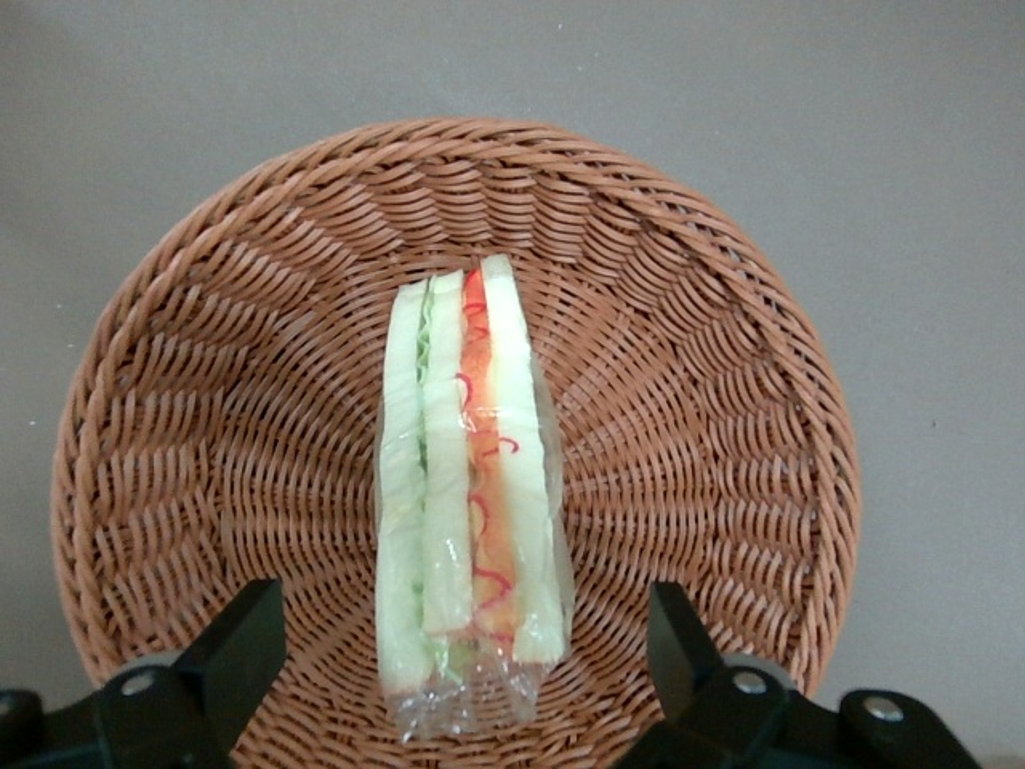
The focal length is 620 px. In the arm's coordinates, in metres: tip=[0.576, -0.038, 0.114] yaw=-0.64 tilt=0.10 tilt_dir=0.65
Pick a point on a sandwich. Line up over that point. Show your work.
Sandwich: at (466, 495)
Where the gripper would land: (470, 591)
Offset right in the image ≈ 0.000 m
Offset up in the image ≈ 0.024 m
Image right, in the arm's axes = (cos(yaw), sin(yaw)) = (cos(-0.64), sin(-0.64)) = (0.802, -0.597)
Image up, in the arm's axes = (-sin(yaw), cos(yaw)) = (0.597, 0.802)
Move = offset right × image right + offset up × image up = 0.000 × (0.802, -0.597) + 0.024 × (0.597, 0.802) = (0.014, 0.019) m
Goal = tip + move = (0.576, -0.038) + (0.014, 0.019) = (0.590, -0.019) m
Distance to move = √(0.014² + 0.019²) = 0.024 m
Lined up to begin with (within 0.02 m)? 0.024 ≥ 0.02, so no
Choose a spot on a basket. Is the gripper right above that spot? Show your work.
Basket: at (707, 369)
Where the gripper would land: (470, 591)
Offset right in the image ≈ 0.095 m
Offset up in the image ≈ 0.055 m
Image right, in the arm's axes = (cos(yaw), sin(yaw)) = (cos(-0.64), sin(-0.64)) = (0.802, -0.597)
Image up, in the arm's axes = (-sin(yaw), cos(yaw)) = (0.597, 0.802)
Move = offset right × image right + offset up × image up = 0.095 × (0.802, -0.597) + 0.055 × (0.597, 0.802) = (0.109, -0.013) m
Goal = tip + move = (0.576, -0.038) + (0.109, -0.013) = (0.685, -0.051) m
Distance to move = √(0.109² + (-0.013)²) = 0.110 m
Lined up (within 0.02 m)? 0.110 ≥ 0.02, so no
